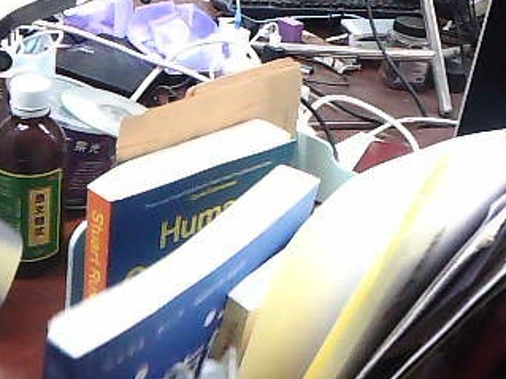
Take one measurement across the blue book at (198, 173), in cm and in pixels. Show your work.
Actual size: about 14.7 cm
Endpoints: (70, 255), (275, 125)
Apparent size = sqrt((275 - 70)^2 + (255 - 125)^2) = 243 px
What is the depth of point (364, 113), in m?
1.053
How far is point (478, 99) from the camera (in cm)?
60.0
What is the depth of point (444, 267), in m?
0.224
